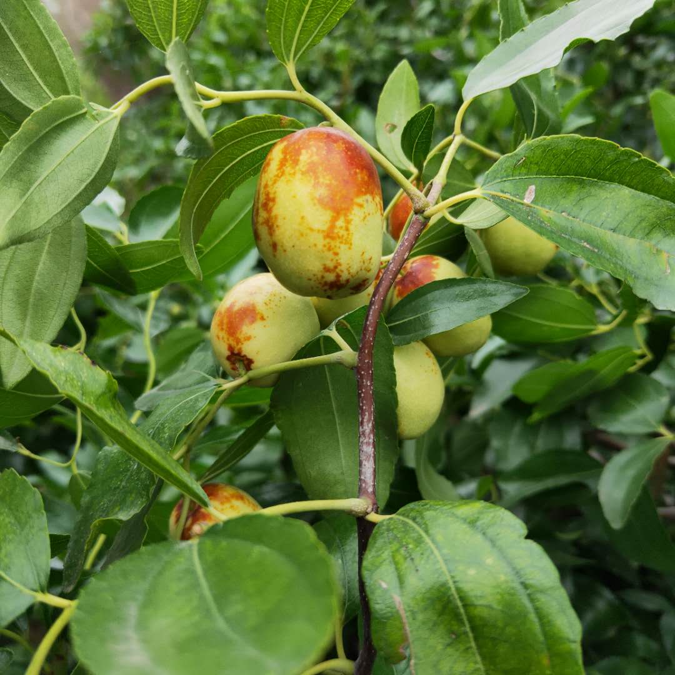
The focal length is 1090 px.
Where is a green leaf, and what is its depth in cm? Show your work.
Position in the image: (336, 416)
Endpoints: (330, 497), (344, 317)
Span in pixels = √((344 − 330)² + (497 − 317)²) = 181 px
Actual span ≈ 4.2 cm
Distance = focal length × actual span / span in pixels = 1090 × 4.2 / 181 = 25.3 cm
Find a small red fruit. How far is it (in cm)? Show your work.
Position in the image: (219, 502)
Endpoints: (169, 528), (249, 495)
Span in pixels = √((249 − 169)² + (528 − 495)²) = 87 px
Actual span ≈ 2.1 cm
Distance = focal length × actual span / span in pixels = 1090 × 2.1 / 87 = 26.3 cm
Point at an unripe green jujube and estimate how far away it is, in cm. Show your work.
Position in the image: (319, 213)
Endpoints: (311, 128), (329, 297)
Span in pixels = √((329 − 311)² + (297 − 128)²) = 170 px
Actual span ≈ 3.6 cm
Distance = focal length × actual span / span in pixels = 1090 × 3.6 / 170 = 23.1 cm
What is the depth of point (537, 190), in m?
0.233
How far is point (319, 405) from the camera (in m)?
0.255
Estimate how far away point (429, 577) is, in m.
0.204
